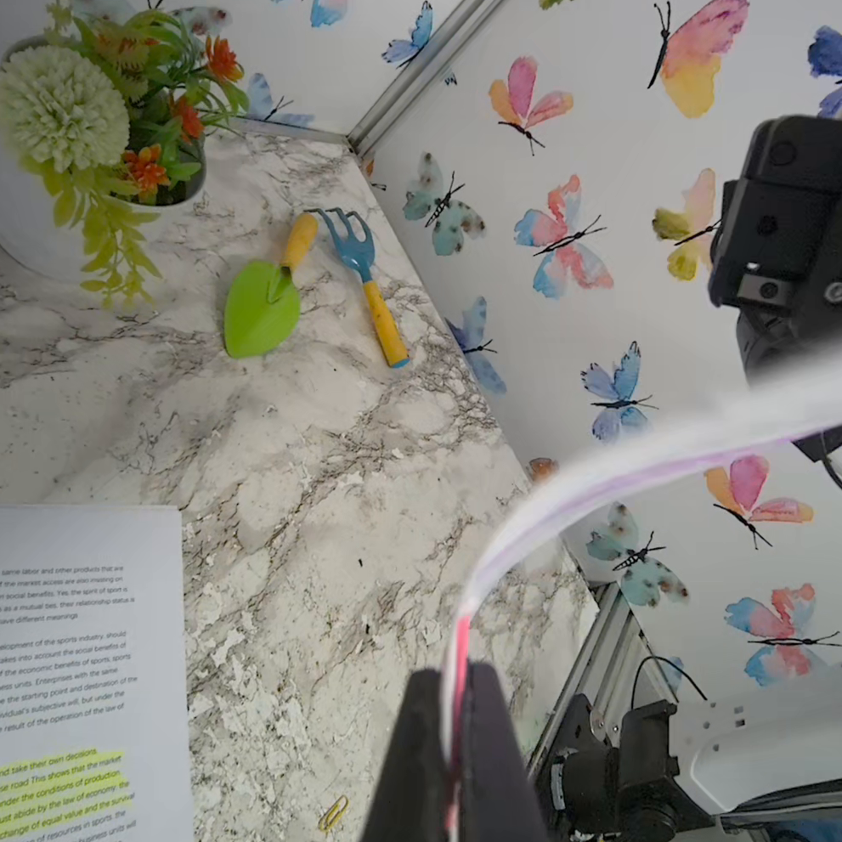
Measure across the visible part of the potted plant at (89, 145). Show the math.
True size ≈ 18.7 cm
Opposite edges: (31, 267), (156, 8)
Size in pixels = √((156 - 31)² + (267 - 8)²) = 288 px
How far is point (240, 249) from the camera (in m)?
0.586
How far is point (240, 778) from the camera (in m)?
0.374
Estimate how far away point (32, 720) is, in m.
0.313
